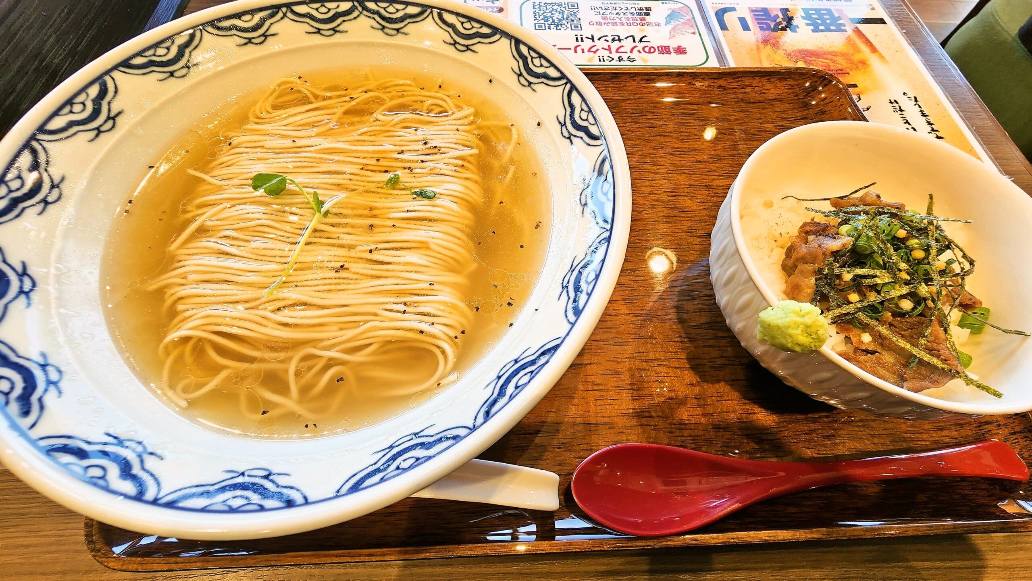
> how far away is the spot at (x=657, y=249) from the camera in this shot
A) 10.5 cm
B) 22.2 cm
B
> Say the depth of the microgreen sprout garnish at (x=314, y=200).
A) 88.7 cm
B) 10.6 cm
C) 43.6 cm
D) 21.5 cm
D
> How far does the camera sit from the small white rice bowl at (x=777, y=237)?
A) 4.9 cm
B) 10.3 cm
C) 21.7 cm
C
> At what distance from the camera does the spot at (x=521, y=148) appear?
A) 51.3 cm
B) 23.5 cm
B
